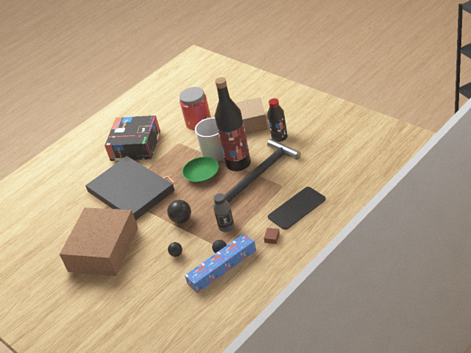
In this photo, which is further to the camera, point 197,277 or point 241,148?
point 241,148

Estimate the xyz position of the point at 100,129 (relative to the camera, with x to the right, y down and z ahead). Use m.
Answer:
(-0.449, -0.158, 2.461)

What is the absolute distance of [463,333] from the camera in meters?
2.54

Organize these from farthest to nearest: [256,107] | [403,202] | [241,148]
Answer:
[256,107]
[241,148]
[403,202]

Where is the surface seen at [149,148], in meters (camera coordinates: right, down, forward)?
(-0.265, -0.085, 2.283)

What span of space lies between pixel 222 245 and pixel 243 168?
0.33 meters

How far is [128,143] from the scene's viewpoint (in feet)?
7.45

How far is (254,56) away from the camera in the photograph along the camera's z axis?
4.28 metres

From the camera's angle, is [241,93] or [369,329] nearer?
[369,329]

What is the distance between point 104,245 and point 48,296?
0.652ft

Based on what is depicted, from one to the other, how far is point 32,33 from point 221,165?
317.2 centimetres

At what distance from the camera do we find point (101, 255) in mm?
1918

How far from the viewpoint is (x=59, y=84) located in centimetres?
441.7

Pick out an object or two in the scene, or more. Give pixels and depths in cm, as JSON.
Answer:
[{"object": "block", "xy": [271, 235], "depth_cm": 194.4}, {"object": "box", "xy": [99, 241], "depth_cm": 195.8}]

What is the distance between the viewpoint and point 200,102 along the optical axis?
2.30 meters

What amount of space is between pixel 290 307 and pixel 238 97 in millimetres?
1071

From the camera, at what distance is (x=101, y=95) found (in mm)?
4248

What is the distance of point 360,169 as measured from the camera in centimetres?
210.3
